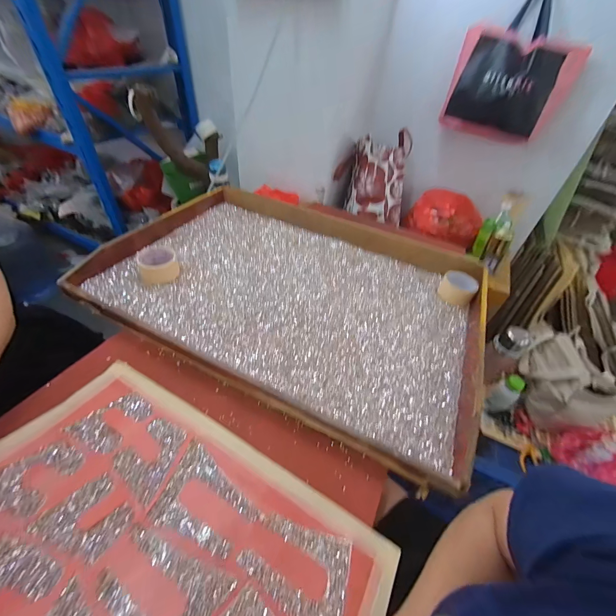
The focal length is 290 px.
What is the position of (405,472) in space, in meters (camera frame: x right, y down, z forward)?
(0.153, 0.258, 0.455)

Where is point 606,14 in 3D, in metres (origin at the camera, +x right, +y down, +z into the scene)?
(0.936, -0.920, 0.910)

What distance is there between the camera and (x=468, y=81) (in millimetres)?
954

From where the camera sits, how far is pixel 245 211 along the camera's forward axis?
1021 millimetres

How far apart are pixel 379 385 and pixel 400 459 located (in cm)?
14.8

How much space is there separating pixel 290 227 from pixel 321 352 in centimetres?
49.7

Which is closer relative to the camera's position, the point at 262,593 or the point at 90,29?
the point at 262,593

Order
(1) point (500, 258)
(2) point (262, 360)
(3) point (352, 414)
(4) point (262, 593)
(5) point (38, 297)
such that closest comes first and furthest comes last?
(4) point (262, 593)
(3) point (352, 414)
(2) point (262, 360)
(1) point (500, 258)
(5) point (38, 297)

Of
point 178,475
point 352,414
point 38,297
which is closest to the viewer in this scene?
point 178,475

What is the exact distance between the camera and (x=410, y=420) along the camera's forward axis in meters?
0.52

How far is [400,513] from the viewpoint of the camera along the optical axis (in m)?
0.67

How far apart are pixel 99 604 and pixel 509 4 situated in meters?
1.63

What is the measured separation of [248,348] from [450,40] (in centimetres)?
125.5

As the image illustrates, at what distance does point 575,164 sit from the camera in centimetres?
107.1

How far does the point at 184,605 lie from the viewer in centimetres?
34.6

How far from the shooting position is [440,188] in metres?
1.25

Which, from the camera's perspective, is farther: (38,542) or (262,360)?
(262,360)

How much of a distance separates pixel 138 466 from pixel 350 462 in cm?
33.1

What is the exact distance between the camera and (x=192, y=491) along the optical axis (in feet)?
1.39

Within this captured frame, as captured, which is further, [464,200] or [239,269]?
[464,200]

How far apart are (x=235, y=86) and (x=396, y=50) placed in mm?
617

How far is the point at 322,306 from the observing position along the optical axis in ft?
2.37

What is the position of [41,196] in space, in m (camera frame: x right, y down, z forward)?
(-1.627, -0.677, 1.769)
